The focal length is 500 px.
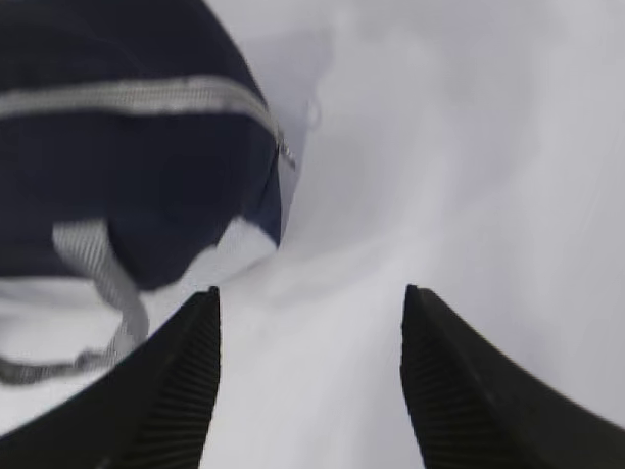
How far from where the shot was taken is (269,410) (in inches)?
14.83

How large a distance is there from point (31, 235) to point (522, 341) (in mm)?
338

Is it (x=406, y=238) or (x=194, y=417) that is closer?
(x=194, y=417)

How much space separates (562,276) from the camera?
383 millimetres

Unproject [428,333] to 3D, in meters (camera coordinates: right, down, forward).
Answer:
(0.022, 0.019, 0.098)

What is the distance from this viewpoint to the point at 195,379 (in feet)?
0.324

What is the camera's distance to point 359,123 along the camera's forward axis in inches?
15.71

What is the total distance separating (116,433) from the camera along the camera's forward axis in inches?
2.63

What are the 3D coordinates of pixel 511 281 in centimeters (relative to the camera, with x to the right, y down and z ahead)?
(15.1, 3.6, 38.4)

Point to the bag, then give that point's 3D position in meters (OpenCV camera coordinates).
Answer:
[117,146], at (-0.066, -0.030, 0.170)

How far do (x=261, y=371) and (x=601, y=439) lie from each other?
0.333 m

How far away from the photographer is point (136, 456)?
0.222 feet

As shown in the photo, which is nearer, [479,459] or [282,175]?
[479,459]

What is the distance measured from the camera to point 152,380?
8.1 cm

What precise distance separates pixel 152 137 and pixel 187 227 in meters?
0.034

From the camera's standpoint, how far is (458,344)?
0.299 feet

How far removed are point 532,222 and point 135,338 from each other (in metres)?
0.309

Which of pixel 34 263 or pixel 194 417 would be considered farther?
pixel 34 263
